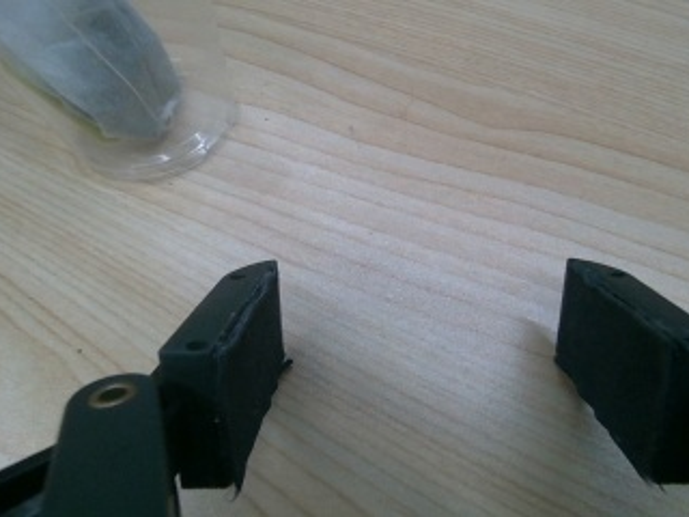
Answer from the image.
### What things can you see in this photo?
Black gripper jaws, clear plastic container, greyish item, wooden surface

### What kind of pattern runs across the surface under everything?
Wavy wood grain lines

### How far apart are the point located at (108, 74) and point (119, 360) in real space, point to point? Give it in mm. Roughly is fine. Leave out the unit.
66

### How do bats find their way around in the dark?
Many bats make high-pitched calls and listen for the echoes.

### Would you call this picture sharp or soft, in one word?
Soft

